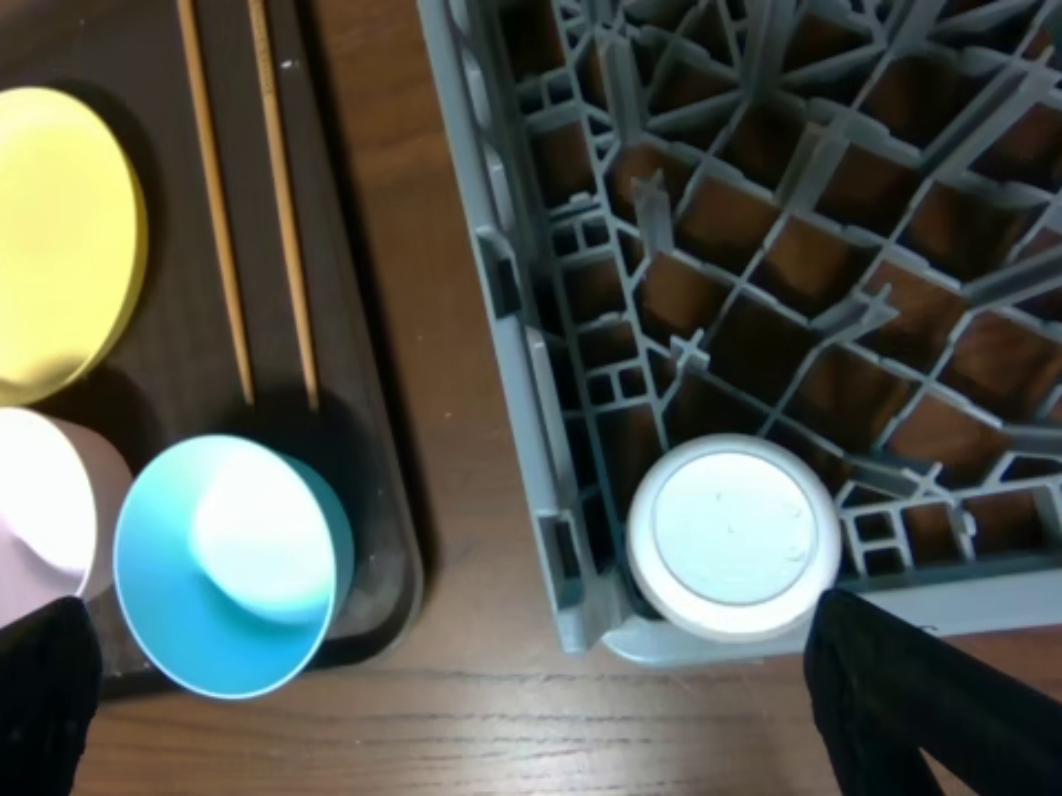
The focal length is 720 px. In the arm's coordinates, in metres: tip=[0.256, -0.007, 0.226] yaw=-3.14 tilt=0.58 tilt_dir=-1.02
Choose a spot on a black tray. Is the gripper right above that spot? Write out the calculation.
Black tray: pixel (94, 47)
Where the gripper would land: (603, 511)
Error right in the image ~ -0.294 m
Error up in the image ~ 0.255 m
Image right, in the arm's axes = (cos(yaw), sin(yaw)) = (cos(-3.14), sin(-3.14)) = (-1.000, -0.002)
Image up, in the arm's axes = (-sin(yaw), cos(yaw)) = (0.002, -1.000)
Move = error right * image right + error up * image up = -0.294 * (-1.000, -0.002) + 0.255 * (0.002, -1.000) = (0.295, -0.254) m
Goal = tip + move = (0.256, -0.007) + (0.295, -0.254) = (0.551, -0.261) m
Length of the move = sqrt(0.295**2 + (-0.254)**2) = 0.389 m
Lined up (within 0.02 m)? 0.389 >= 0.02, so no
